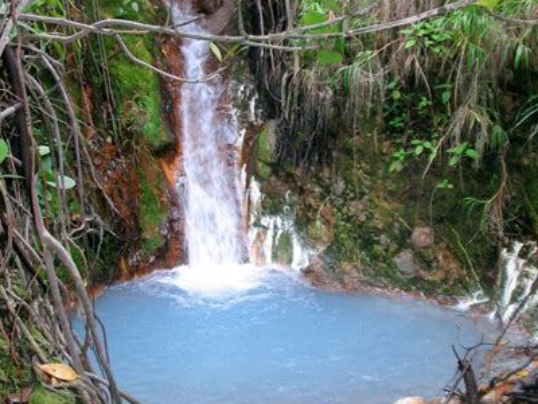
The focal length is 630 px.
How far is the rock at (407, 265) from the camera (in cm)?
447.7
